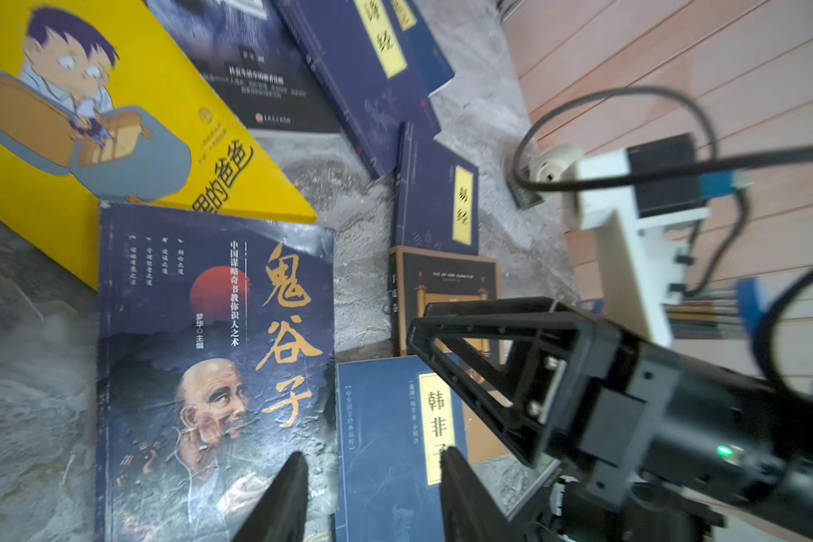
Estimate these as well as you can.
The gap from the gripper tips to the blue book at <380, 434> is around 19.3 centimetres.
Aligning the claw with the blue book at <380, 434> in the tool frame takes 0.5 centimetres to the right and 14.5 centimetres down.
